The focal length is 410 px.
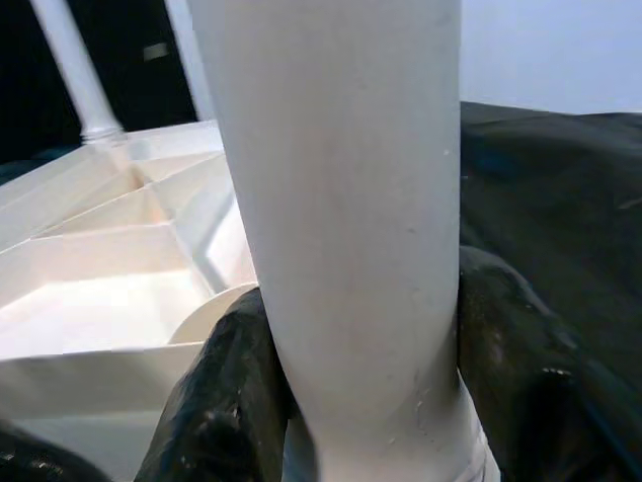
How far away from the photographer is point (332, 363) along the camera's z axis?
67mm

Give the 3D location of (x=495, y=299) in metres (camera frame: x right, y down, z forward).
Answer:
(0.029, 0.010, 0.067)

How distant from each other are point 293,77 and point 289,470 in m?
0.075

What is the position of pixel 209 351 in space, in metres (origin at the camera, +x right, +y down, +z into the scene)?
(-0.018, 0.018, 0.067)

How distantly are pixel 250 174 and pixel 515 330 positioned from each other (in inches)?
1.81

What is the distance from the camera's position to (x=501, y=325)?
6.3 centimetres

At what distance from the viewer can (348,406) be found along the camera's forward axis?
72 mm

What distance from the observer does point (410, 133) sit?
56mm

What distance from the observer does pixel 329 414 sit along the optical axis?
0.074 metres

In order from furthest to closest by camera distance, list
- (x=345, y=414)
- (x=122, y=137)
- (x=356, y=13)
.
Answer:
(x=122, y=137) > (x=345, y=414) > (x=356, y=13)

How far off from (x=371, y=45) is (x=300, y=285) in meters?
0.035

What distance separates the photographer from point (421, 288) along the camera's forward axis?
0.064 m

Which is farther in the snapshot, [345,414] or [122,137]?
[122,137]

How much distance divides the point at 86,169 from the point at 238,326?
1.542ft

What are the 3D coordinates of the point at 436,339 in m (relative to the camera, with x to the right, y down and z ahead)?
(0.020, 0.017, 0.069)

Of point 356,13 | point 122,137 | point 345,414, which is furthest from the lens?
point 122,137

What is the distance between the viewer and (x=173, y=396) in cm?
6.3

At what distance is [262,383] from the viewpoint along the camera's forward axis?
0.216 ft

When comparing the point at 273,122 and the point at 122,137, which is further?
the point at 122,137

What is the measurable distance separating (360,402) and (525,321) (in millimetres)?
30

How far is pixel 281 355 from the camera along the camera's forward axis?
72mm

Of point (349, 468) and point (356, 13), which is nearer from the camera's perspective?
point (356, 13)

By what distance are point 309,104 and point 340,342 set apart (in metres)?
0.036
